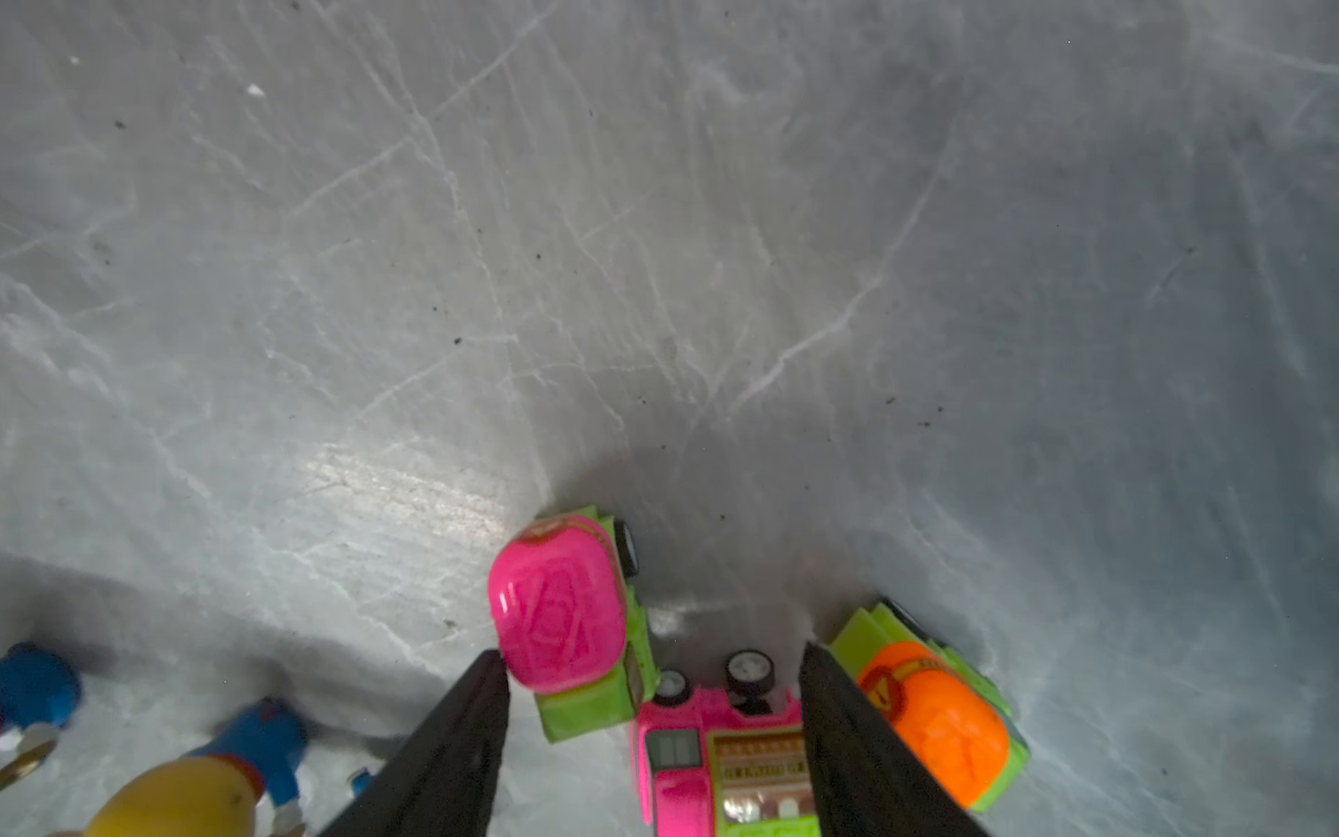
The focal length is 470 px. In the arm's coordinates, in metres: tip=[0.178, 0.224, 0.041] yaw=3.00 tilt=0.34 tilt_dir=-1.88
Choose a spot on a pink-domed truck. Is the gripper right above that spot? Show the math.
Pink-domed truck: pixel (566, 622)
Where the gripper would land: (652, 611)
Error right in the image: about -0.019 m
Error up in the image: about 0.011 m, after correcting for the viewing angle (in raw pixels, the point is below the landing spot)
Image right, in the arm's axes = (cos(yaw), sin(yaw)) = (cos(3.00), sin(3.00)) = (-0.990, 0.141)
Image up, in the arm's axes = (-sin(yaw), cos(yaw)) = (-0.141, -0.990)
Move = error right * image right + error up * image up = -0.019 * (-0.990, 0.141) + 0.011 * (-0.141, -0.990) = (0.017, -0.014) m
Target = tip + move = (0.178, 0.224) + (0.017, -0.014) = (0.195, 0.210) m
Distance to move = sqrt(0.017^2 + (-0.014)^2) = 0.022 m
Lined up (within 0.02 m)? 0.022 >= 0.02, so no
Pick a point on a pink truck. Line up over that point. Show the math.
Pink truck: pixel (719, 768)
Where the gripper would land: (652, 611)
Error right in the image: about 0.014 m
Error up in the image: about -0.025 m
Image right, in the arm's axes = (cos(yaw), sin(yaw)) = (cos(3.00), sin(3.00)) = (-0.990, 0.141)
Image up, in the arm's axes = (-sin(yaw), cos(yaw)) = (-0.141, -0.990)
Move = error right * image right + error up * image up = 0.014 * (-0.990, 0.141) + (-0.025) * (-0.141, -0.990) = (-0.010, 0.027) m
Target = tip + move = (0.178, 0.224) + (-0.010, 0.027) = (0.168, 0.251) m
Distance to move = sqrt((-0.010)^2 + 0.027^2) = 0.029 m
Already lined up (within 0.02 m)? 0.029 >= 0.02, so no
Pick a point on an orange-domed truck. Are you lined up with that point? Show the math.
Orange-domed truck: pixel (941, 725)
Where the gripper would land: (652, 611)
Error right in the image: about 0.060 m
Error up in the image: about -0.012 m
Image right, in the arm's axes = (cos(yaw), sin(yaw)) = (cos(3.00), sin(3.00)) = (-0.990, 0.141)
Image up, in the arm's axes = (-sin(yaw), cos(yaw)) = (-0.141, -0.990)
Move = error right * image right + error up * image up = 0.060 * (-0.990, 0.141) + (-0.012) * (-0.141, -0.990) = (-0.058, 0.020) m
Target = tip + move = (0.178, 0.224) + (-0.058, 0.020) = (0.120, 0.244) m
Distance to move = sqrt((-0.058)^2 + 0.020^2) = 0.061 m
Lined up (within 0.02 m)? 0.061 >= 0.02, so no
